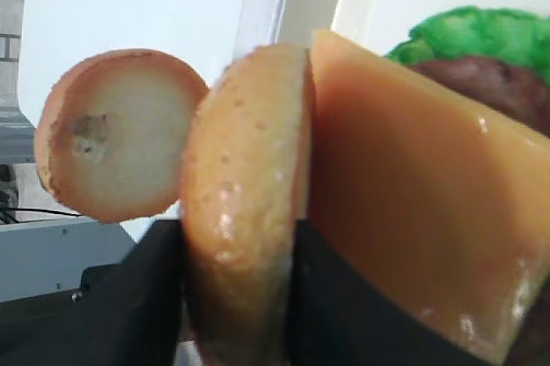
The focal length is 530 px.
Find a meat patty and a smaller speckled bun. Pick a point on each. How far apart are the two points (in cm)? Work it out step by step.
Meat patty: at (512, 91), depth ≈ 13.5 cm
Smaller speckled bun: at (245, 173), depth ≈ 10.1 cm
Offset in the image plane ≈ 7.0 cm
Depth offset = 13.5 − 10.1 = 3.4 cm
Distance = √(offset in the image plane² + depth offset²) = √(7.0² + 3.4²) = 7.8 cm
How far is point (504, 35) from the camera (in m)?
0.157
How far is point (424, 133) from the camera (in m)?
0.130
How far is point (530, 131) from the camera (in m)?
0.121
